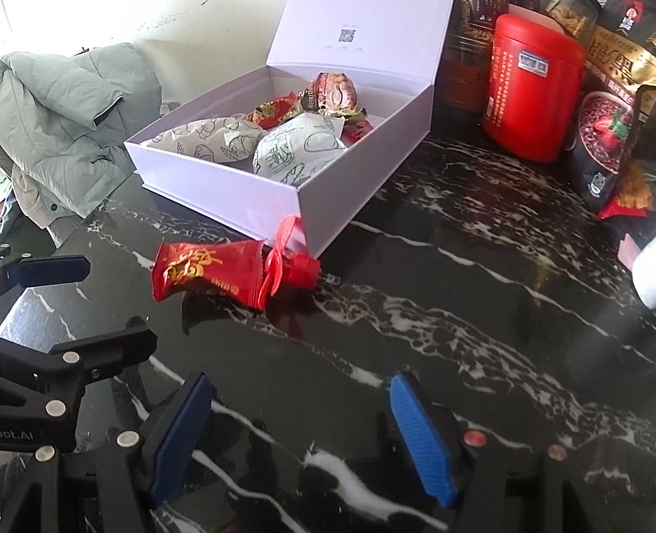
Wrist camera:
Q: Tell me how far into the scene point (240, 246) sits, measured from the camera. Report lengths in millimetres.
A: 199 mm
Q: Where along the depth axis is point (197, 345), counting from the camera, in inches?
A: 6.7 in
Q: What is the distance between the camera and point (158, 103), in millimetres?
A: 708 mm
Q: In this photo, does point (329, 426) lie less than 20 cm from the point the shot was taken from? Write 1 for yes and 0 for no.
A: 1
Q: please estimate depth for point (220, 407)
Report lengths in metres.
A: 0.145 m
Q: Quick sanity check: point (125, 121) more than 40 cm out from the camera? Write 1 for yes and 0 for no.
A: 1
